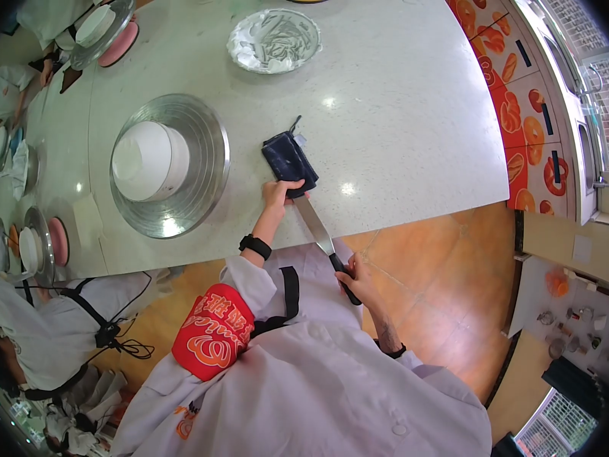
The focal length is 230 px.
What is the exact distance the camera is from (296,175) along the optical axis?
0.52m

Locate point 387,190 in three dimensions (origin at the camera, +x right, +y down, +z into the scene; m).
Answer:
(0.206, -0.094, 0.553)

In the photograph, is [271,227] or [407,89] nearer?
[271,227]

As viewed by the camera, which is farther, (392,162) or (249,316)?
(392,162)

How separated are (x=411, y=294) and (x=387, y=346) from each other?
128.6cm

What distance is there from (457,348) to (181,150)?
238.7cm

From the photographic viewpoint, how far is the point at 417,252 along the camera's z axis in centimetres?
144.8

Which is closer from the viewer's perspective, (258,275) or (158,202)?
(258,275)

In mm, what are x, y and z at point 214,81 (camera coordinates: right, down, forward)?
(-236, -386, 491)

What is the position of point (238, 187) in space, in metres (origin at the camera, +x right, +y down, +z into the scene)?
(-0.157, -0.097, 0.537)

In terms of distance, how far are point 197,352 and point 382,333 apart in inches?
13.17

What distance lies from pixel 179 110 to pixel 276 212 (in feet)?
0.95

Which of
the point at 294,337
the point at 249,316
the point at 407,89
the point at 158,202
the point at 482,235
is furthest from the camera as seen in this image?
the point at 482,235

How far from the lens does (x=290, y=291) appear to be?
0.43 m

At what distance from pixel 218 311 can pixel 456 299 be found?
186.9cm

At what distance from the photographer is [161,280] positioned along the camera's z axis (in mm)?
956

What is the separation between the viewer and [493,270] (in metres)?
1.53

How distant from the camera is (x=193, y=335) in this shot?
258 millimetres

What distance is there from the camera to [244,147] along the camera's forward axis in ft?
1.73

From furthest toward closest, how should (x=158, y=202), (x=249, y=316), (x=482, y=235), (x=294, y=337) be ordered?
(x=482, y=235) → (x=158, y=202) → (x=249, y=316) → (x=294, y=337)

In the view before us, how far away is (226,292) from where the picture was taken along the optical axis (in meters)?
0.33

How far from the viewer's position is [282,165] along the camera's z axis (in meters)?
0.51

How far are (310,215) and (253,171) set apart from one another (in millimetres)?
173
